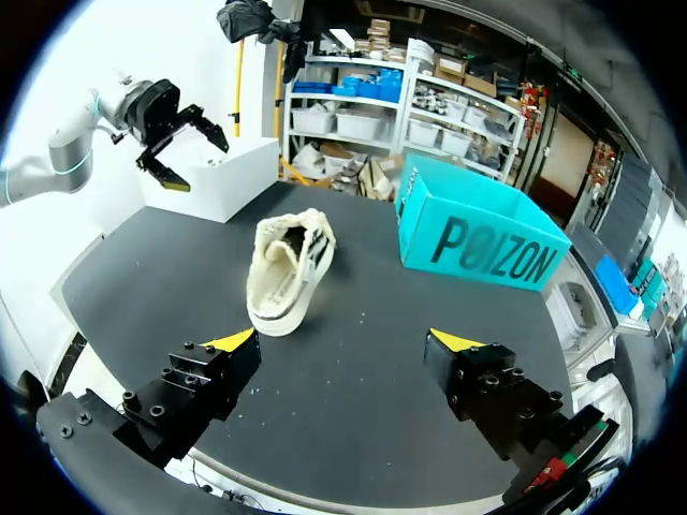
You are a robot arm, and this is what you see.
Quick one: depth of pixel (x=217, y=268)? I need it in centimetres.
Approx. 37.0 cm.
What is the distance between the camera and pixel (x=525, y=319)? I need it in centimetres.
Approx. 34.8 cm.
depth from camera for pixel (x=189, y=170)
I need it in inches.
Approx. 16.0 in.
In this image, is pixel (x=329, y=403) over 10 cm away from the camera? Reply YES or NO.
YES.
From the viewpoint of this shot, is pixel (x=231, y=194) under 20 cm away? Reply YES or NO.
NO.
